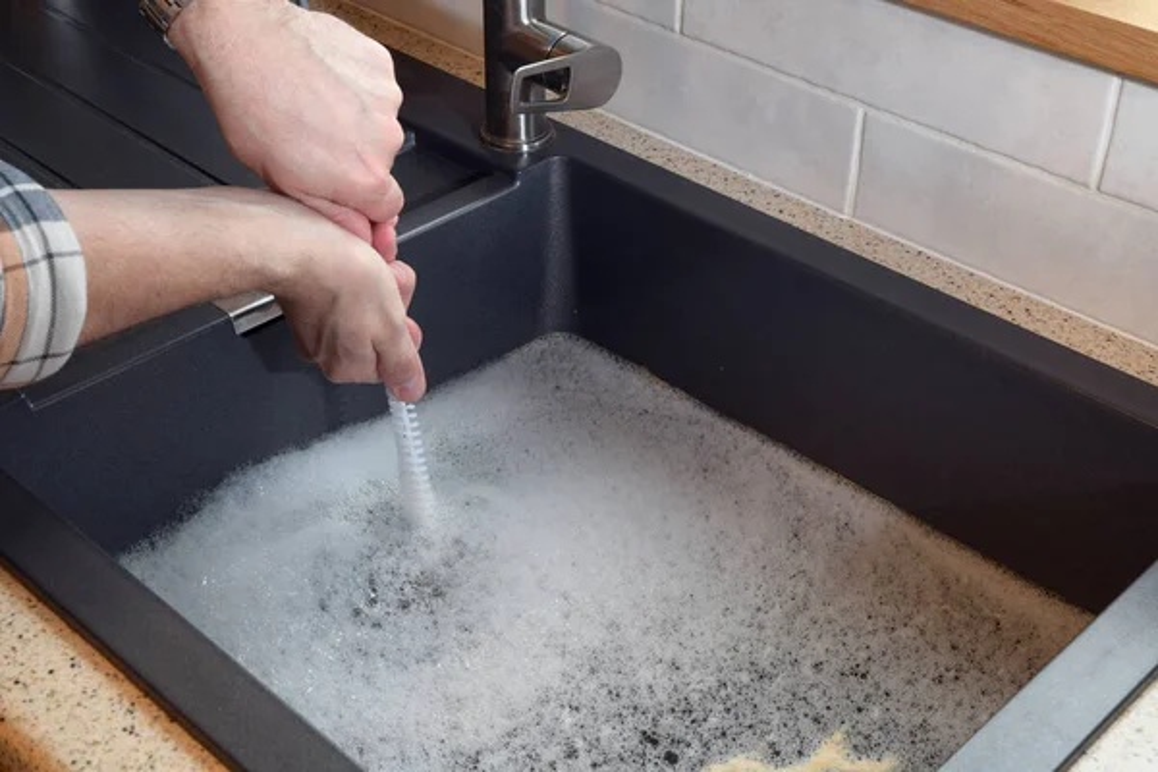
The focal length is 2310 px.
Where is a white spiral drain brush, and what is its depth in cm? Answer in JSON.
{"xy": [412, 460], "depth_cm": 152.4}
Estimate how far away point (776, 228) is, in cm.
156.8
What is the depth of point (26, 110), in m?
1.718
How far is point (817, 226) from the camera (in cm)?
159.0
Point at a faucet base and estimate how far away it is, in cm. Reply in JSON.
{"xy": [518, 141], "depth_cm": 167.0}
